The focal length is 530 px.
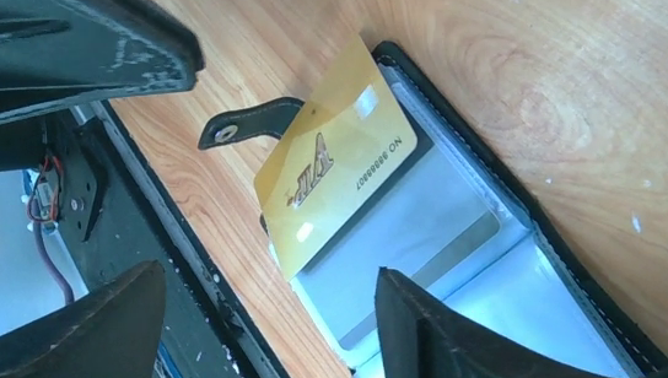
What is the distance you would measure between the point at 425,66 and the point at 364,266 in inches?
2.85

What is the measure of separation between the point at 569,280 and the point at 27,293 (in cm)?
54.5

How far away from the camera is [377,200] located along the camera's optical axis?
185 millimetres

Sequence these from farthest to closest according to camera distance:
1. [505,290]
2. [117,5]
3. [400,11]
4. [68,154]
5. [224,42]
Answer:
[68,154]
[224,42]
[400,11]
[505,290]
[117,5]

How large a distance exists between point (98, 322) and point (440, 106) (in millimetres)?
122

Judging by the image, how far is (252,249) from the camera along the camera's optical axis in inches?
10.09

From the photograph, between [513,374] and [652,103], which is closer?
[513,374]

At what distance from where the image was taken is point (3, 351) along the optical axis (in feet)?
0.27

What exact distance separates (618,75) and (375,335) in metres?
0.11

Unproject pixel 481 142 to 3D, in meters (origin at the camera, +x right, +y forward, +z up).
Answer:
(0.045, 0.168, 0.014)

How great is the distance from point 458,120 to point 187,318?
213mm

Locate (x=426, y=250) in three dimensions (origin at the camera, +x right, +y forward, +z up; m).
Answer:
(0.030, 0.174, -0.020)

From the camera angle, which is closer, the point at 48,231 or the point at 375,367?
the point at 375,367

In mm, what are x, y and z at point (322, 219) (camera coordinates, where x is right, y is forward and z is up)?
(-5, 198, -11)

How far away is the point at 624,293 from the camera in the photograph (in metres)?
0.15

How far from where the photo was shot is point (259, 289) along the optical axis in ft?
0.84

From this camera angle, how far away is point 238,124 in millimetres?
195

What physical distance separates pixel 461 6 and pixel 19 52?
131mm

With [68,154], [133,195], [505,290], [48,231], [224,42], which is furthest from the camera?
[48,231]

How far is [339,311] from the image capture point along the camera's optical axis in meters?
0.20

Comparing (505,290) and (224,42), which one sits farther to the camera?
(224,42)

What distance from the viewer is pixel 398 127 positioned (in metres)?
0.17

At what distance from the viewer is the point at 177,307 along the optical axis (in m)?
0.32
